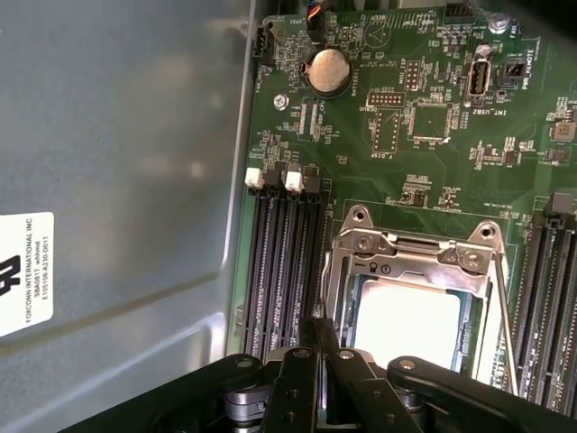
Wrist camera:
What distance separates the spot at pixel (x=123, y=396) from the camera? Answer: 0.134 m
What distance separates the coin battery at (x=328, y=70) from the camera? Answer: 0.165 m
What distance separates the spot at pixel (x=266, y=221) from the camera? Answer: 0.182 m
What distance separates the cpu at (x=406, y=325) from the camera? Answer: 0.157 m
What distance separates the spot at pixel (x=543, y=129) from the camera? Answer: 0.143 m
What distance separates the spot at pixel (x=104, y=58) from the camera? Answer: 0.102 m
